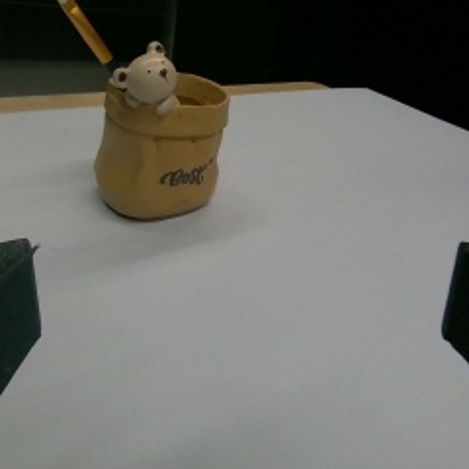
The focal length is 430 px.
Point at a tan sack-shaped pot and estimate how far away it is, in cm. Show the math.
Location: (157, 170)
Opposite edges: (103, 136), (215, 154)
Span in the image = √((215 − 103)² + (154 − 136)²) = 113 px
Physical span ≈ 7.1 cm
Depth = focal length × physical span ÷ span in the image = 430 × 7.1 ÷ 113 = 27.0 cm
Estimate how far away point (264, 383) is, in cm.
18.8
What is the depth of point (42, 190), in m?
0.292
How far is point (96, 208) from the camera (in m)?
0.284
